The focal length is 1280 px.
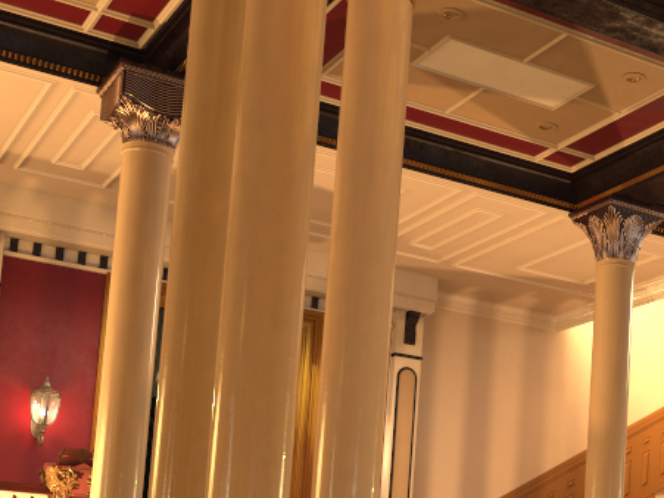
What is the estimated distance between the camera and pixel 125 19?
32.5ft

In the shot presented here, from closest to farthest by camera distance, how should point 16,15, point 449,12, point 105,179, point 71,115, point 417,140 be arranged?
point 449,12 < point 16,15 < point 417,140 < point 71,115 < point 105,179

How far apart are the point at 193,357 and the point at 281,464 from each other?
102 centimetres

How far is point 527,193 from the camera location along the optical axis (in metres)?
11.8

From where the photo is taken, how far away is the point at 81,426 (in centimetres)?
1420

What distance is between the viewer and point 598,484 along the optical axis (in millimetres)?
10949

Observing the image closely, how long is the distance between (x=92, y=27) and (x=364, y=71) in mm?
3621

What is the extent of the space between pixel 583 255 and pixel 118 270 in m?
6.55

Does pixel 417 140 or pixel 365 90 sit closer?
pixel 365 90

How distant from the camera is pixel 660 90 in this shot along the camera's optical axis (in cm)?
1003

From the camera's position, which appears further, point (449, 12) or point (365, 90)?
point (449, 12)

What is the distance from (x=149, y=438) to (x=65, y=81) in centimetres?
450

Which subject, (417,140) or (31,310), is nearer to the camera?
(417,140)

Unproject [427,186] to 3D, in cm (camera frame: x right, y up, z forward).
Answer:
(94, 61, 1295)

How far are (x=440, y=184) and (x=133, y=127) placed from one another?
377 centimetres

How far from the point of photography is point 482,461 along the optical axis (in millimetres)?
16355

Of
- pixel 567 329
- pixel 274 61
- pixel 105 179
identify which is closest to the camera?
pixel 274 61

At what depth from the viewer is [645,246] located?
14.1 m

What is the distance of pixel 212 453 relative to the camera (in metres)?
5.49

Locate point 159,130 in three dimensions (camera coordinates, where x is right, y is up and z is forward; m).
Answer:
(-1.22, 0.81, 9.95)

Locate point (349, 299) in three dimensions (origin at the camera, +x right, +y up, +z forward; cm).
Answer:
(9, -26, 674)

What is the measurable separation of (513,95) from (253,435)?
5.64 metres

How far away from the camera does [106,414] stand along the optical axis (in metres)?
9.38
